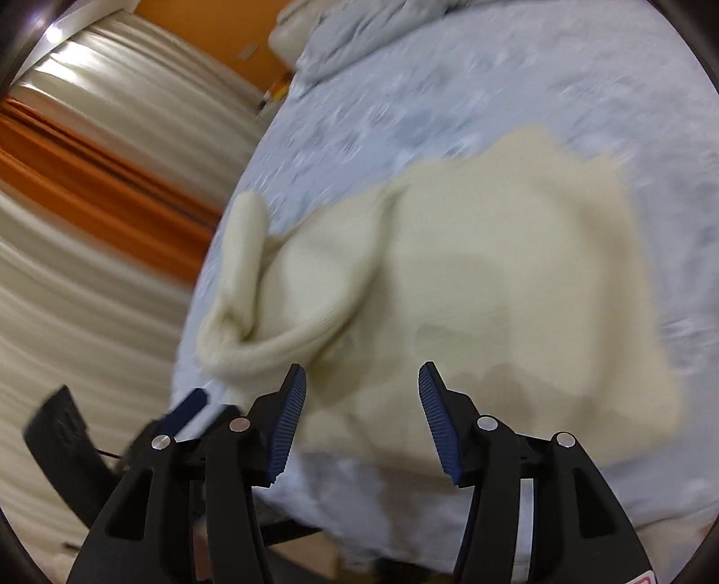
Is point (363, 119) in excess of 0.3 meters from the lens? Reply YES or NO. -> YES
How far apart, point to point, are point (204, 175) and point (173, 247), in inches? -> 19.4 inches
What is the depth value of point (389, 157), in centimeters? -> 33.4 centimeters
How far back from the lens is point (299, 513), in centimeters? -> 22.0 centimeters
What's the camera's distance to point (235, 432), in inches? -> 2.8 inches
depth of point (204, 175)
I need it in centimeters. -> 131.6 centimeters
